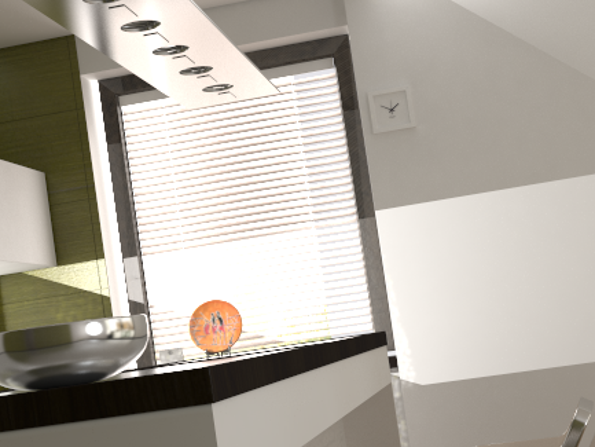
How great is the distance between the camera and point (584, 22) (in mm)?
5123

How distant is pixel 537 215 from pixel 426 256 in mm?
490

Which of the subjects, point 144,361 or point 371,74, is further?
point 144,361

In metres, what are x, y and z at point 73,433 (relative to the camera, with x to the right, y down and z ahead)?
(-0.33, 0.31, 1.78)

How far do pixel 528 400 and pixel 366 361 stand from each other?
143 cm

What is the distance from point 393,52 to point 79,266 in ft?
5.57

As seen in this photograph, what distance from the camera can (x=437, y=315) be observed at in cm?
513

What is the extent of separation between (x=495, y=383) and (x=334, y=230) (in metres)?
1.02

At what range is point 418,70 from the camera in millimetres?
5216

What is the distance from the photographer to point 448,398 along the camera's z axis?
16.7 feet

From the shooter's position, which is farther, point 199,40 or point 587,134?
point 587,134

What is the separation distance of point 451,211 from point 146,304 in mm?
1490

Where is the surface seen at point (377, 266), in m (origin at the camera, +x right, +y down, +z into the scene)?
(0.36, 0.19, 5.45)

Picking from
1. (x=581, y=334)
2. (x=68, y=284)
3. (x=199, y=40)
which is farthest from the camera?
(x=68, y=284)

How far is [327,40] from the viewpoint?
5562 millimetres

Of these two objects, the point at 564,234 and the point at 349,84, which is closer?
the point at 564,234

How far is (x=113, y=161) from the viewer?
568 centimetres

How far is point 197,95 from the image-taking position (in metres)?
4.00

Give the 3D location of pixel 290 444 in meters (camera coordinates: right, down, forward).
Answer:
(-0.01, 0.42, 2.32)

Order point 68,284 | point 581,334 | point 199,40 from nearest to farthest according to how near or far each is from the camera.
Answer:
point 199,40 → point 581,334 → point 68,284

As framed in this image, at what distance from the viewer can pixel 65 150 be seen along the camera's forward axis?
18.2 ft

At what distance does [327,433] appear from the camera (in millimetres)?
4198

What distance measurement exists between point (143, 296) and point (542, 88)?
2.01 metres
